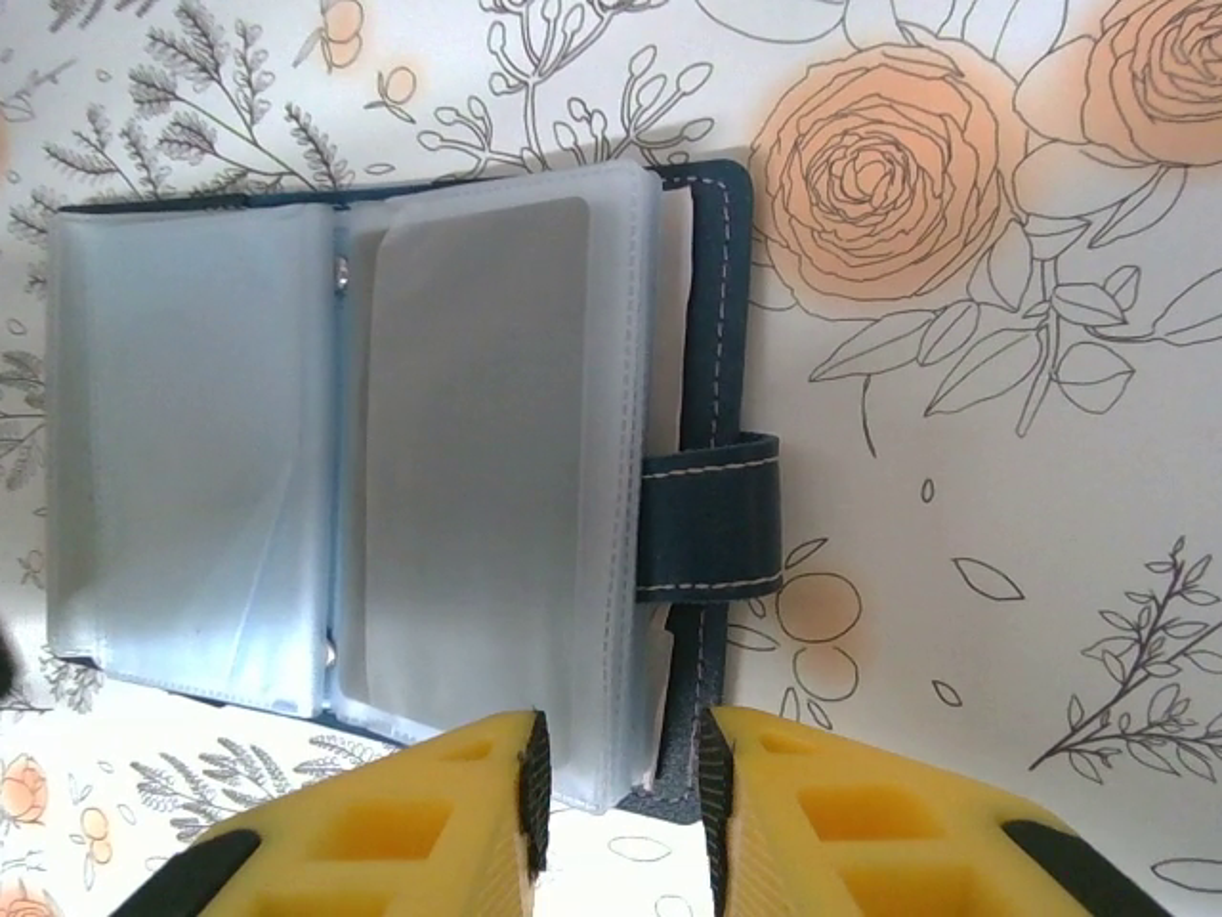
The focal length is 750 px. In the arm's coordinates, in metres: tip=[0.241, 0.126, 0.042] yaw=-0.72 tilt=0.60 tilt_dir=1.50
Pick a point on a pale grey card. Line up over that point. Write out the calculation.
Pale grey card: pixel (487, 440)
Spot straight below the gripper: (687, 686)
Error right in the image ≈ -0.029 m
Error up in the image ≈ 0.040 m
Image right, in the arm's axes = (cos(yaw), sin(yaw)) = (cos(-0.72), sin(-0.72)) = (0.752, -0.659)
Image up, in the arm's axes = (-sin(yaw), cos(yaw)) = (0.659, 0.752)
Move = error right × image right + error up × image up = -0.029 × (0.752, -0.659) + 0.040 × (0.659, 0.752) = (0.005, 0.049) m
New position = tip + move = (0.241, 0.126) + (0.005, 0.049) = (0.246, 0.175) m
Distance to move = √(0.005² + 0.049²) = 0.049 m
Lined up to begin with (within 0.02 m)? 0.049 ≥ 0.02, so no
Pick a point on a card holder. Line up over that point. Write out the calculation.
Card holder: pixel (212, 480)
Spot straight below the gripper: (687, 686)
Error right in the image ≈ -0.091 m
Error up in the image ≈ 0.034 m
Image right, in the arm's axes = (cos(yaw), sin(yaw)) = (cos(-0.72), sin(-0.72)) = (0.752, -0.659)
Image up, in the arm's axes = (-sin(yaw), cos(yaw)) = (0.659, 0.752)
Move = error right × image right + error up × image up = -0.091 × (0.752, -0.659) + 0.034 × (0.659, 0.752) = (-0.046, 0.086) m
New position = tip + move = (0.241, 0.126) + (-0.046, 0.086) = (0.195, 0.212) m
Distance to move = √((-0.046)² + 0.086²) = 0.098 m
Lined up to begin with (within 0.02 m)? 0.098 ≥ 0.02, so no
